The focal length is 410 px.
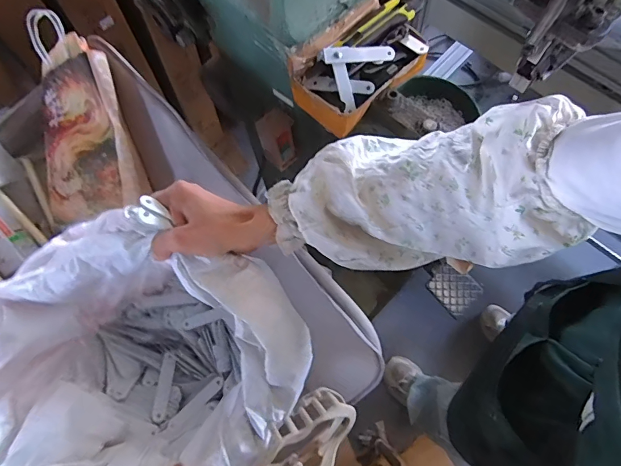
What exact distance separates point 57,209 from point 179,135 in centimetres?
22.4

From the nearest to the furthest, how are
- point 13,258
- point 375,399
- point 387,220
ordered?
point 387,220
point 13,258
point 375,399

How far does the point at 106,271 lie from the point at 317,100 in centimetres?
32.3

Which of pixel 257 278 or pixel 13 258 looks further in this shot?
pixel 13 258

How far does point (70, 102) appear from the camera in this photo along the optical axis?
2.195 ft

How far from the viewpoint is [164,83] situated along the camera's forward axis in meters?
1.25

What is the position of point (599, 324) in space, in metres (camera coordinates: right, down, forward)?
(0.308, 0.096, 0.422)

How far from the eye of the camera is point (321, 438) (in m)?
0.42

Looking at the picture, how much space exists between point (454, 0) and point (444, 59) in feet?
2.91

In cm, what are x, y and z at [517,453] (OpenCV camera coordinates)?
(23.4, 24.7, 46.1)

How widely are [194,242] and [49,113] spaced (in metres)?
0.49

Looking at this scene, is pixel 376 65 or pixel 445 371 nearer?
pixel 376 65

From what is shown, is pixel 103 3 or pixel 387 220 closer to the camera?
pixel 387 220

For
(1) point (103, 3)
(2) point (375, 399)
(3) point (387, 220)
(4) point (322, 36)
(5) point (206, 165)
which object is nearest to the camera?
(3) point (387, 220)

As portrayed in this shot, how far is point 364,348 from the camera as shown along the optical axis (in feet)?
1.73

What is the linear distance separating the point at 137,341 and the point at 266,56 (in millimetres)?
447

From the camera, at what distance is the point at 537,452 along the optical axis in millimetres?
419

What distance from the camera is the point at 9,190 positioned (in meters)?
0.74

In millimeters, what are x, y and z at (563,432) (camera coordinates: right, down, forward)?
(257, 202, 411)

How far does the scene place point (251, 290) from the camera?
0.39 meters

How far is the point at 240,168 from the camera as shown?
5.232 ft

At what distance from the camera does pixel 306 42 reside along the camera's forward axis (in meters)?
0.52

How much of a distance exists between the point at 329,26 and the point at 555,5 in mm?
330
